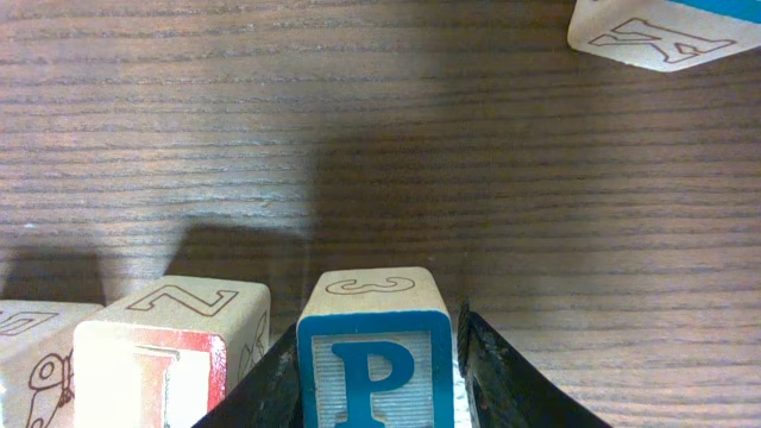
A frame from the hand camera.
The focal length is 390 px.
Query: to reach the blue-faced cube at (373, 321) the gripper should move how much each direction in its frame
In centimetres, please. Tell me briefly.
Result: Move 0.0 cm left, 2.1 cm up and 1.3 cm back.
